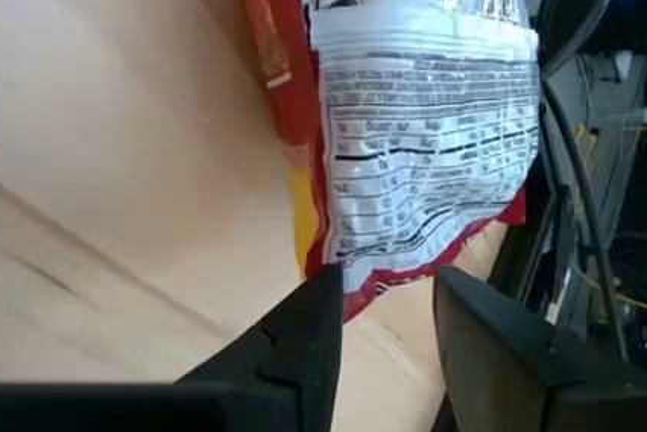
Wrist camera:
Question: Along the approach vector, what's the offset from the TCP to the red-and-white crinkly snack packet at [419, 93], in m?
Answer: 0.015

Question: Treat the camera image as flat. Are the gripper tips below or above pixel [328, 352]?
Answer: above

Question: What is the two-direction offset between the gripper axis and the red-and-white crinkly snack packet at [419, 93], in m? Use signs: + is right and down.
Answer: 0.007, -0.039

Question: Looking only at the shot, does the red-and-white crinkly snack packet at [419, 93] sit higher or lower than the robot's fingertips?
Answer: higher

